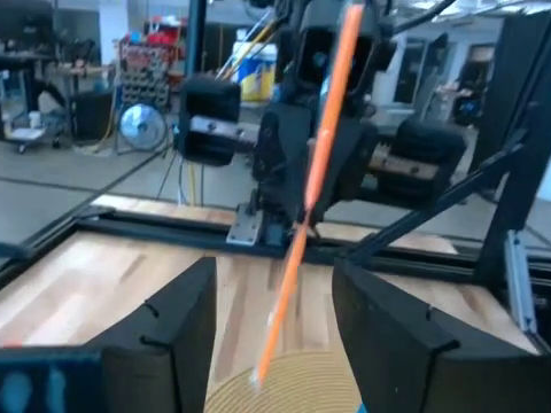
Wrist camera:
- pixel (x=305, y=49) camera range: 0.24 meters.
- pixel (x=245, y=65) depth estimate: 1.24 meters.
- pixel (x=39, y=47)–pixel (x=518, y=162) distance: 4.42 meters.
